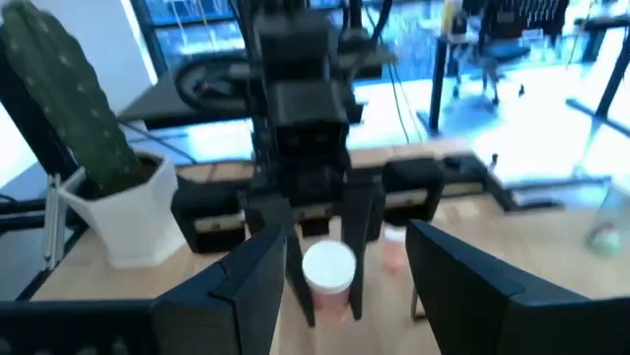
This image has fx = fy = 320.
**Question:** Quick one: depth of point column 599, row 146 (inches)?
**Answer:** 86 in.

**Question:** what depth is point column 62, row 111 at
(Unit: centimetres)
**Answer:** 36 cm.

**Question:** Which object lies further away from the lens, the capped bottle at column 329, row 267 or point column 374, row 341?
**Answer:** Point column 374, row 341.

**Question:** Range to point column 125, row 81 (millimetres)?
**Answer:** 3050 mm.

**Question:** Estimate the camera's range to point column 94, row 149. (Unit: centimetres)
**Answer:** 39 cm.

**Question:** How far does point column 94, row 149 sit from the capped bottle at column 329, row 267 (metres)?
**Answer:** 0.37 m.

